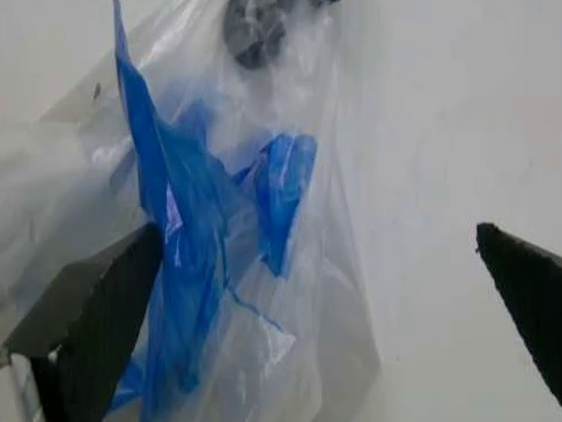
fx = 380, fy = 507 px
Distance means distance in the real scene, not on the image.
Operator: need distance the spot at pixel (554, 266) to the spot at pixel (458, 216)
Robot: 14.6 centimeters
Operator: Which has the lower depth value, the spot at pixel (390, 231) or the spot at pixel (554, 266)?
Robot: The spot at pixel (554, 266)
Operator: What distance is there between the spot at pixel (189, 105) and the spot at pixel (390, 231)?
Robot: 13.6 centimeters
Operator: How far back from the lens is the spot at pixel (458, 216)?
Robot: 23.1 centimeters
Operator: How far back from the lens is the spot at pixel (423, 145)?
Robot: 23.3 centimeters
Operator: What is the distance between the camera and the spot at pixel (189, 105)?
Robot: 22.4 centimeters
Operator: Measure the straight-line distance from the spot at pixel (27, 0) to the spot at pixel (12, 370).
Robot: 27.8 centimeters
